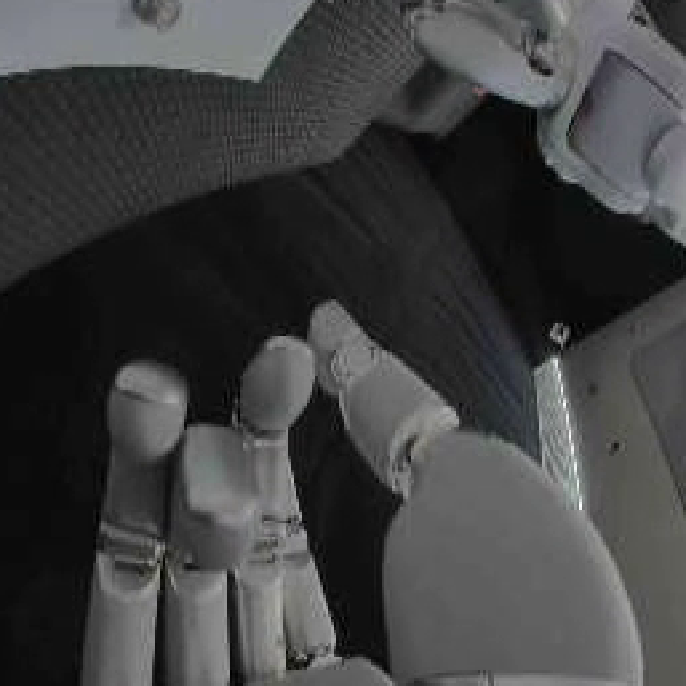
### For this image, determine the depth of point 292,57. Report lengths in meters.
about 0.332m

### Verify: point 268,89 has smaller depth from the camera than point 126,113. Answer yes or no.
no

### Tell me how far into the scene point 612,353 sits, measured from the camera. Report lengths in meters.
about 2.389m

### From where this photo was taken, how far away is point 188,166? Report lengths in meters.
about 0.343m

